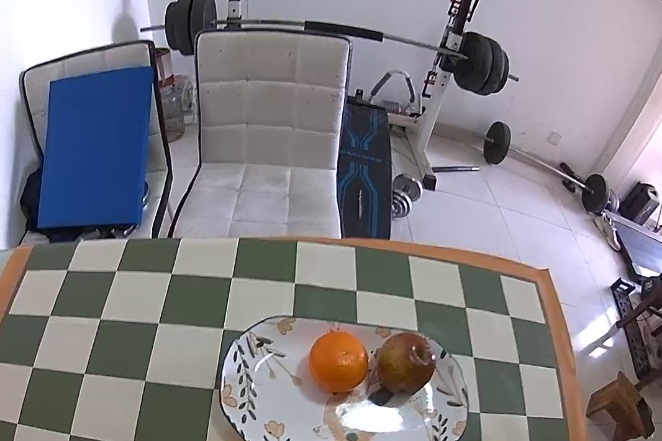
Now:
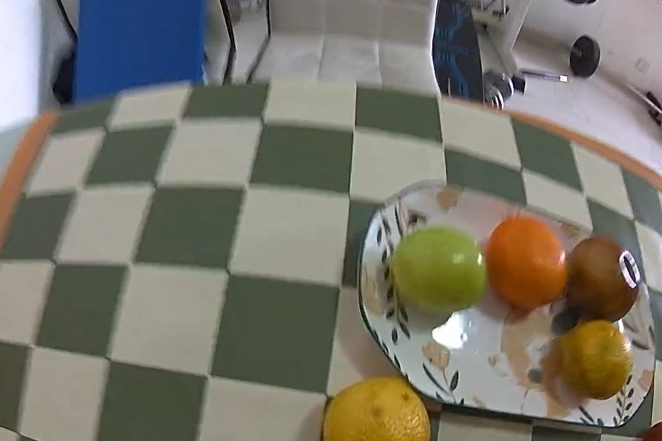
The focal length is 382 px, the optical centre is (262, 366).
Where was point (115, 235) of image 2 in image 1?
[73, 352]
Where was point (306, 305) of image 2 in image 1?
[192, 401]
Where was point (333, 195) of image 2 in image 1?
[213, 328]
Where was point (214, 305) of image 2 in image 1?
[136, 402]
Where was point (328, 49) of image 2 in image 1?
[248, 177]
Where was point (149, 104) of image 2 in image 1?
[98, 253]
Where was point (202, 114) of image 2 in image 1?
[132, 267]
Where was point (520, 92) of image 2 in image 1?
[431, 190]
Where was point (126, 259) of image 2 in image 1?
[81, 370]
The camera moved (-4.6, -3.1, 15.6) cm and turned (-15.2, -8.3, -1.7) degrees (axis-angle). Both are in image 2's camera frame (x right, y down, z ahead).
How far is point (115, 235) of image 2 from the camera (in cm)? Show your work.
Match in image 1: (73, 352)
Lens distortion: too large to triangulate
Estimated depth ≈ 28.5 cm
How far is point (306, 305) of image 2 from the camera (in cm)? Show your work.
Match in image 1: (192, 401)
Lens distortion: small
Corrected for the turn = (192, 401) rotated by (15.2, 8.3, 1.7) degrees = (248, 298)
Shift in x = 248 - 306 = -58 px
Pixels from centre = 248 - 262 = -14 px
Depth = (focal length × move right - pixels from centre × move ahead) / shift = (382 × (-4.6) - (-14) × 15.6) / (-58) = (-1757.2 - (-218.4)) / (-58) = -1538.8 / (-58) = 26.5 cm
